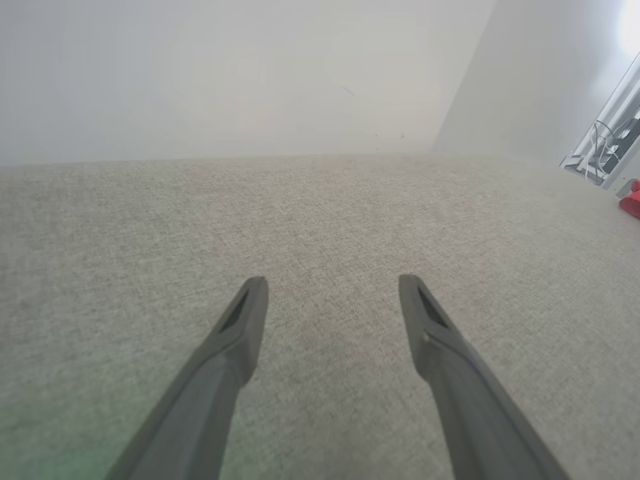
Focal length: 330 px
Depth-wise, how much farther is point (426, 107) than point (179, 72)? 25.0 centimetres.
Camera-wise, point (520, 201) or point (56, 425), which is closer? Point (56, 425).
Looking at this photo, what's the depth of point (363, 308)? 14.0 centimetres.
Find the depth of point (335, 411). 10.2 centimetres.
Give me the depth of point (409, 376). 11.8 centimetres.
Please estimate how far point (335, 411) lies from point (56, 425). 7.6 centimetres.
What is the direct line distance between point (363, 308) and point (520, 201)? 25.2 centimetres.
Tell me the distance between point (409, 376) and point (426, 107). 58.6 centimetres.
